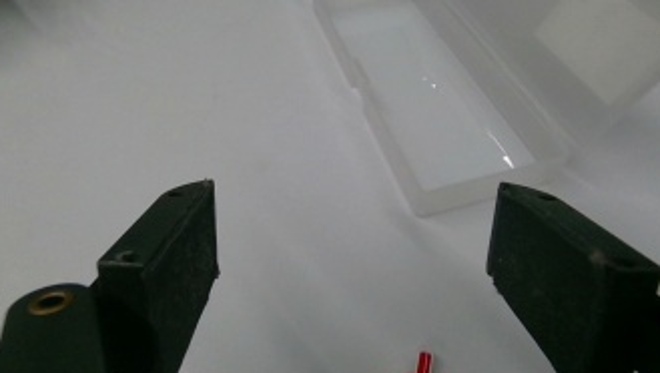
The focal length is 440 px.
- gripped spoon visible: False
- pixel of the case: x=448, y=105
